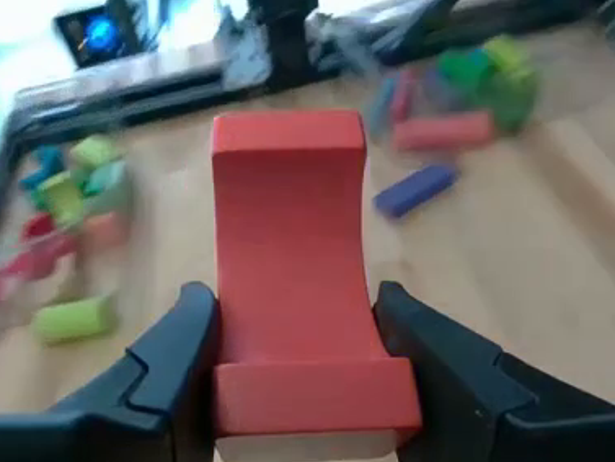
Input: Depth reading at the spot at pixel [124, 67]?
[a] 116 cm
[b] 72 cm
Output: b
Input: Could you estimate how far the red bar block at pixel [292, 275] is from the camera?
[a] 10 cm
[b] 3 cm
[c] 6 cm
[d] 4 cm
Output: a
Input: As seen in the photo, which lies farther from the camera: the spot at pixel [423, 281] or the spot at pixel [579, 374]?
[a] the spot at pixel [579, 374]
[b] the spot at pixel [423, 281]
Output: b
Input: Along the viewing direction, how far away is the spot at pixel [62, 177]?
[a] 11 cm
[b] 30 cm
[c] 51 cm
[d] 18 cm
Output: c
